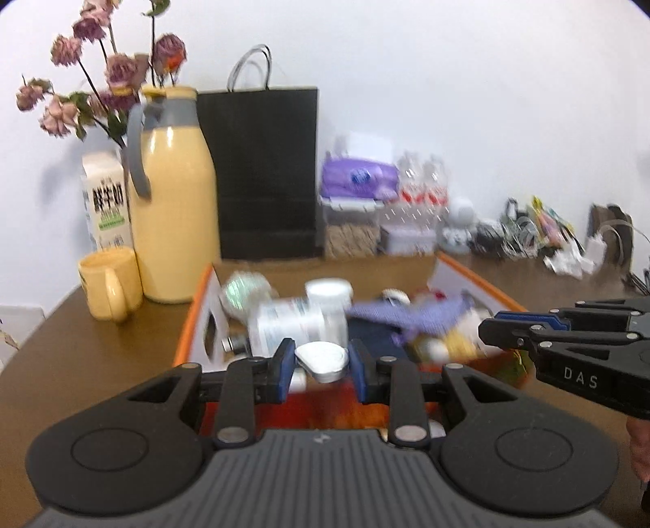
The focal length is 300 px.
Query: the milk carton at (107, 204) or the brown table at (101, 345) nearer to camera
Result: The brown table.
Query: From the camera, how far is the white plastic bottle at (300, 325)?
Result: 24.7 centimeters.
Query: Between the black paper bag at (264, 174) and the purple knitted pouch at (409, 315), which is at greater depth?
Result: The black paper bag.
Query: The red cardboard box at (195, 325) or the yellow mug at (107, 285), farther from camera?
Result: The yellow mug.
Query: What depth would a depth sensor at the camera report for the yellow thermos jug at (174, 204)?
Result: 36.2 centimeters.
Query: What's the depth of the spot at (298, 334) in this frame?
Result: 24.5 centimeters.
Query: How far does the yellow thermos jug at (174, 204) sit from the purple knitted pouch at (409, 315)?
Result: 32.0 centimeters.
